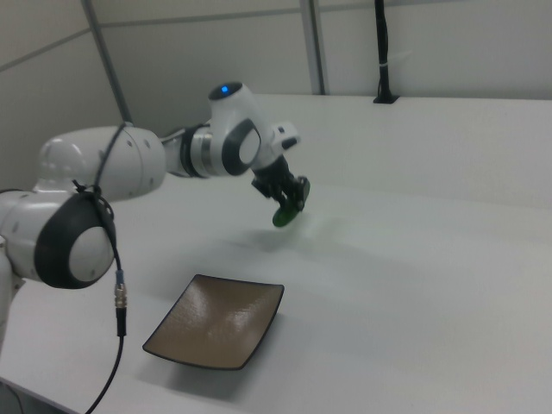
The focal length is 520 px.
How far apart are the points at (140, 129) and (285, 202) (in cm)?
51.6
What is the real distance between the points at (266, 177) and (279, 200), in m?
0.12
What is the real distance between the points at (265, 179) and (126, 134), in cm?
41.1
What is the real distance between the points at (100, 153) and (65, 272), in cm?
16.7
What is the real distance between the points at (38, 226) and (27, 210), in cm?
3.5
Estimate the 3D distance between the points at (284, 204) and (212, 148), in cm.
32.6
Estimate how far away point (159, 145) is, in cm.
77.6
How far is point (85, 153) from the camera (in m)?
0.67
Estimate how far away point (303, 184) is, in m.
1.11
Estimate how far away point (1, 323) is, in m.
0.60
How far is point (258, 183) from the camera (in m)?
1.18
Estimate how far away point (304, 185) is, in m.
1.12
